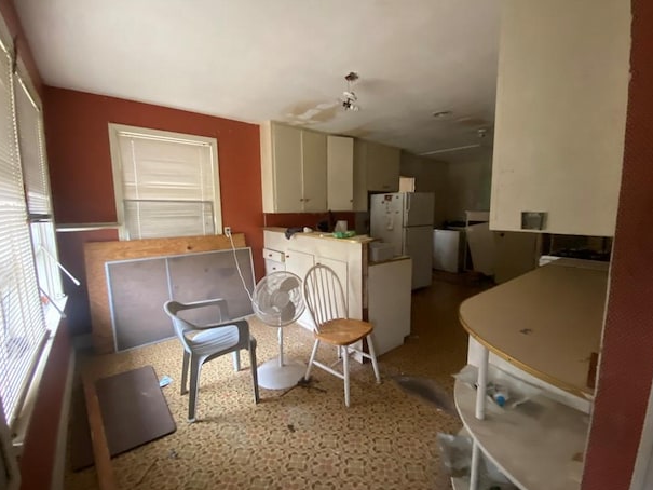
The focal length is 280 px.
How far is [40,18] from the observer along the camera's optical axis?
4.93 feet

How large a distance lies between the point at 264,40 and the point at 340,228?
6.36ft

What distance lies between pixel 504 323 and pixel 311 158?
120 inches

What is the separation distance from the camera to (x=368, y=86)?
2.30 m

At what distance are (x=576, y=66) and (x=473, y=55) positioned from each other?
1.34 meters

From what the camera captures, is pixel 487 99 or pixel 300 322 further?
pixel 300 322

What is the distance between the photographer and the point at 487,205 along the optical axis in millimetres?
5831

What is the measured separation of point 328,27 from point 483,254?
443 cm

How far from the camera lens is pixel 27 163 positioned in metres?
1.75

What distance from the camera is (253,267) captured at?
3.48m

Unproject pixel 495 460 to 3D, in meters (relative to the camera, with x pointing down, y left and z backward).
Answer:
(0.73, -0.58, -0.96)

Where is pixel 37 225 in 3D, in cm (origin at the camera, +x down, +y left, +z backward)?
(-14, 201, -201)

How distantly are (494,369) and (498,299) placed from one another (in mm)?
380

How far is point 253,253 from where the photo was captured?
3.54 m

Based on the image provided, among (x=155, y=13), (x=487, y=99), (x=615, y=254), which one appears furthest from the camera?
(x=487, y=99)

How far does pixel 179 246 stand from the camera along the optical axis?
3026 mm

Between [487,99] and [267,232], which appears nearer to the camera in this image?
[487,99]

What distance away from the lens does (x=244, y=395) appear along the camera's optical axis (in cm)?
205

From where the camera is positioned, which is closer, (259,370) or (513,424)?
(513,424)

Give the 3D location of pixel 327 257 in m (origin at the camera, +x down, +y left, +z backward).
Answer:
(0.11, -0.01, -2.63)

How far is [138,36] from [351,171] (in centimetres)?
272

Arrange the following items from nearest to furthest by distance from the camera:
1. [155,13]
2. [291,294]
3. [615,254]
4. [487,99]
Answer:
[615,254], [155,13], [291,294], [487,99]

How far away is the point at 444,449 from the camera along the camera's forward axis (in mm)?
1496
